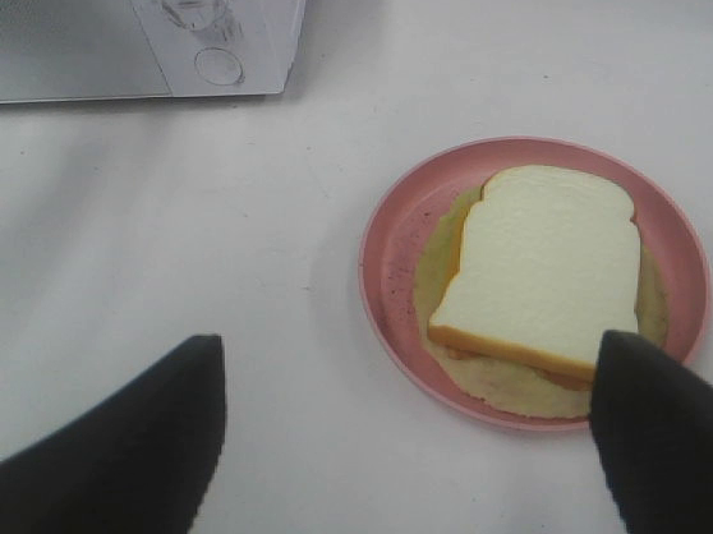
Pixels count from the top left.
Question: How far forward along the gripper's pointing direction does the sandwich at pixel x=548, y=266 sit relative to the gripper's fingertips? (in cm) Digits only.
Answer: 22.0

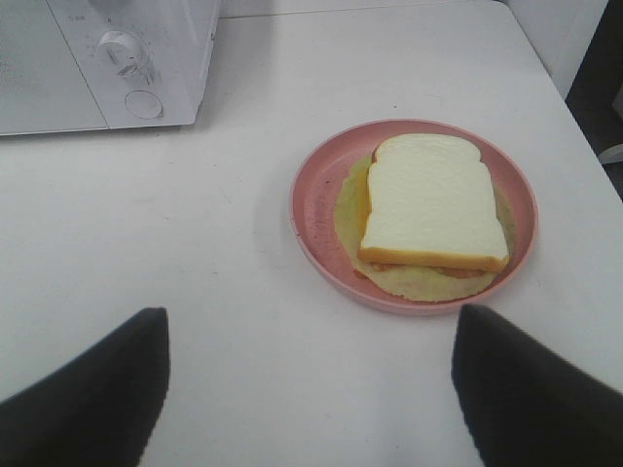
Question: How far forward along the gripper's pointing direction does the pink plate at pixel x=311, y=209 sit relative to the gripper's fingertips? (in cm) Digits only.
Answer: 31.2

